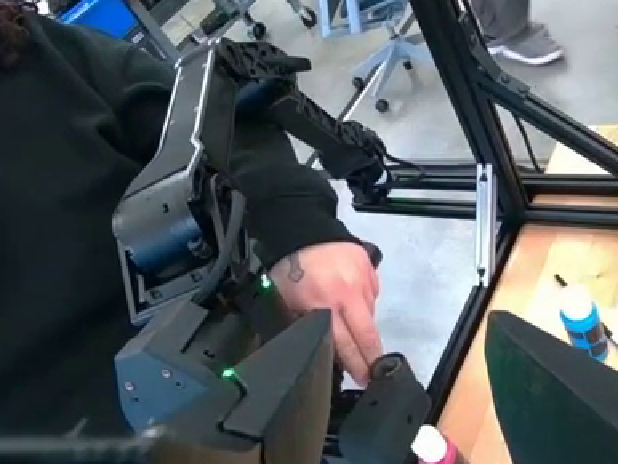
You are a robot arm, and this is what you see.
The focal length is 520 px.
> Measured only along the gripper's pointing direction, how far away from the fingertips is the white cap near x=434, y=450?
About 262 millimetres
